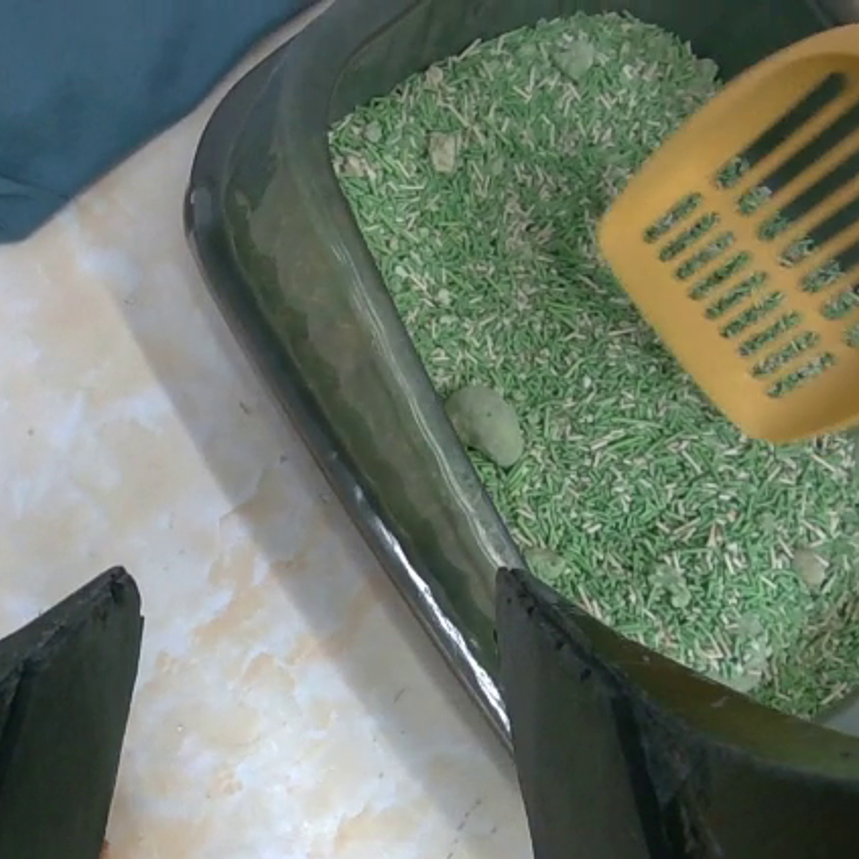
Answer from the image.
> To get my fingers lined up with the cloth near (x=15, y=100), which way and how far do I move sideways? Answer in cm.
left 11.0
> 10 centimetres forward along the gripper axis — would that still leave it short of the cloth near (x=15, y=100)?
Yes.
